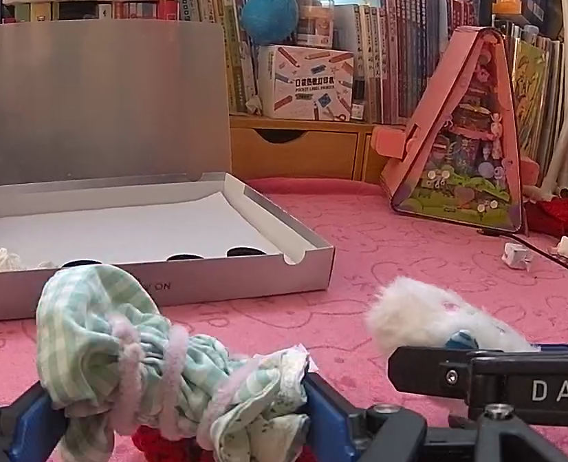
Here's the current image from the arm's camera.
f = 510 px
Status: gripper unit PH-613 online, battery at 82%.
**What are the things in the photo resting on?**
A pink patterned cloth

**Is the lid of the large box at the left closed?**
No, the lid is standing open.

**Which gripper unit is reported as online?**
The gripper unit reported as online is PH-613.

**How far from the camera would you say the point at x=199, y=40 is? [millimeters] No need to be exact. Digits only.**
561

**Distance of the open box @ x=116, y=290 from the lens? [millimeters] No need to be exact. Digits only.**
140

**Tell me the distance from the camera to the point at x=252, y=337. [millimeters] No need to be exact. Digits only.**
312

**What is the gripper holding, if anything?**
It is holding a bunched-up green and white checked fabric item with pink bands around it.

